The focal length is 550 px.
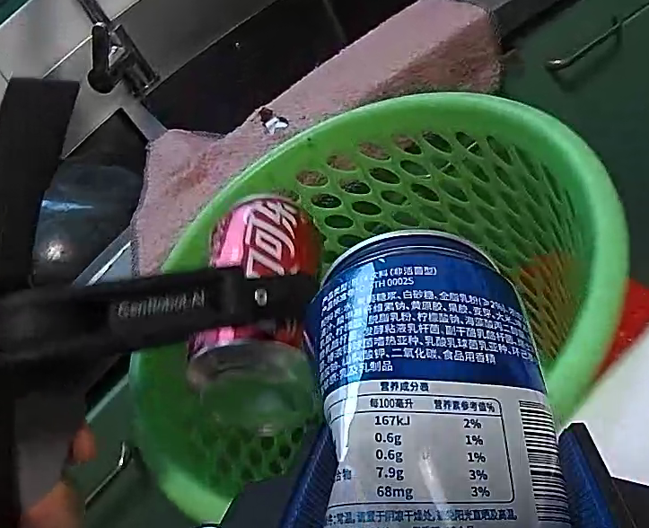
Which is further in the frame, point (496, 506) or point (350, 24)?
point (350, 24)

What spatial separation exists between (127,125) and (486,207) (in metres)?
0.593

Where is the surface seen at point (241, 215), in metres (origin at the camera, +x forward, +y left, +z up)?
(0.248, 0.038, 0.022)

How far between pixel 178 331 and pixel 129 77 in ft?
2.257

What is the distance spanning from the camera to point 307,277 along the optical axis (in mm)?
236

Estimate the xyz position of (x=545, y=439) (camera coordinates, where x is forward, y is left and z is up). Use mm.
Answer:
(98, -43, -35)

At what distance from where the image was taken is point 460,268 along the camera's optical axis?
4.92 inches

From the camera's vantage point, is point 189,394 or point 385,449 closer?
point 385,449

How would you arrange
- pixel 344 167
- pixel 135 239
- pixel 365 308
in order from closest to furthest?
1. pixel 365 308
2. pixel 344 167
3. pixel 135 239

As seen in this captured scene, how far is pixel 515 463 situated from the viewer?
9.2 cm

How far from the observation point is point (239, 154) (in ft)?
1.481

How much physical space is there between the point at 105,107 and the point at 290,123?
47.3 centimetres

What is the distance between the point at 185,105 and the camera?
2.529ft

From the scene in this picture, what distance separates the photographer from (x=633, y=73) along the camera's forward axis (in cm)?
58.6

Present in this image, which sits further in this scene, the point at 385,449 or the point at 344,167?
the point at 344,167

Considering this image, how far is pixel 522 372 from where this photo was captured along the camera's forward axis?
10.8 cm

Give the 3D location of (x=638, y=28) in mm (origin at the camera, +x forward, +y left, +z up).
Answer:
(556, -369, 301)

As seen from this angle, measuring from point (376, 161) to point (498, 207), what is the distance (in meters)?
0.088

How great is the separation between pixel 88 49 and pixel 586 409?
82.6 cm

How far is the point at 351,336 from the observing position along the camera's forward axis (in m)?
0.116

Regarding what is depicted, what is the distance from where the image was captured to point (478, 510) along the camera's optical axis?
0.085 metres

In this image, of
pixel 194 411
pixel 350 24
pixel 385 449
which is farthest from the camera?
pixel 350 24

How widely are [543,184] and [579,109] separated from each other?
1.194 ft
